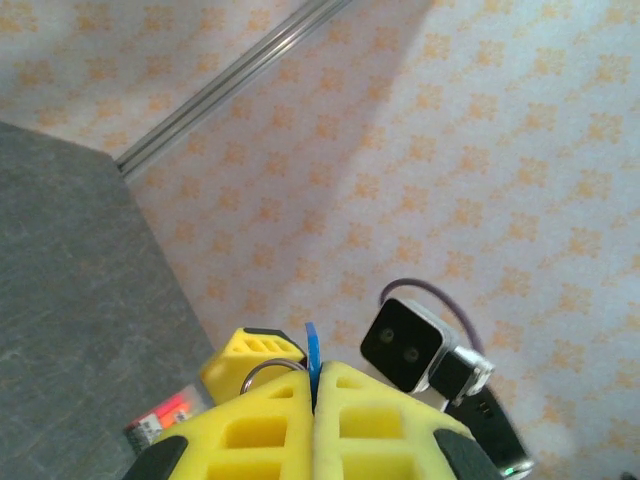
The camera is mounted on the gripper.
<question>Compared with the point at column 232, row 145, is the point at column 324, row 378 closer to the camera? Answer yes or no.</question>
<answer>Yes</answer>
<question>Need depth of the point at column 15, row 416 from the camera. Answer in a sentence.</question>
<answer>From the lens, the point at column 15, row 416 is about 391 millimeters away.</answer>
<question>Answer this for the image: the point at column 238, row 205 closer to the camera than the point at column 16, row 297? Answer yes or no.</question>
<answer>No</answer>
